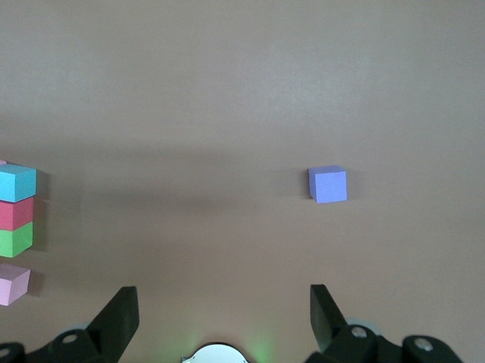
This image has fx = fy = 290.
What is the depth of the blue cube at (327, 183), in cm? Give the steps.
Physical size ≈ 7.2 cm
Opposite edges: (326, 166), (329, 202)
Apparent size = √((329 - 326)² + (202 - 166)²) = 36 px
Depth = focal length × physical size / apparent size = 290 × 7.2 / 36 = 58.0 cm
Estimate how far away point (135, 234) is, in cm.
66.1
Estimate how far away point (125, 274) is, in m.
0.68
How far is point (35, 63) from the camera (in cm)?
58.0
